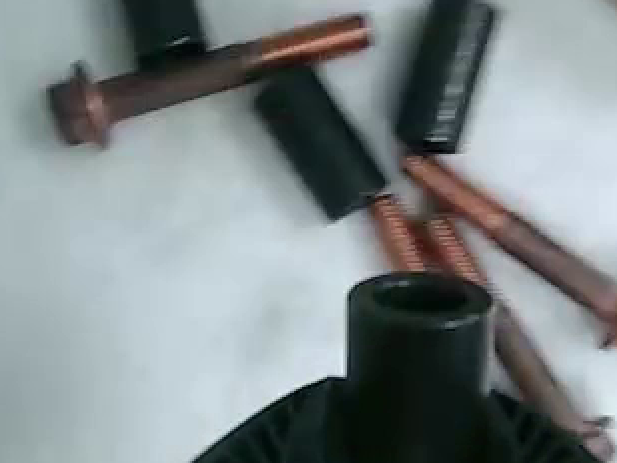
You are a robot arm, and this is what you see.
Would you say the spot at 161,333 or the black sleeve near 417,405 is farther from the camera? spot at 161,333
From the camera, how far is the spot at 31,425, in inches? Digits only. 8.9
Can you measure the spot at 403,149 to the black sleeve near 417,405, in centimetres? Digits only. 10.8
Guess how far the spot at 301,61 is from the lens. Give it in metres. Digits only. 0.218
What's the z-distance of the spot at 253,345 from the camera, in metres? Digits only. 0.224
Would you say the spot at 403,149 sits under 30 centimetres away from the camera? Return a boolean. true
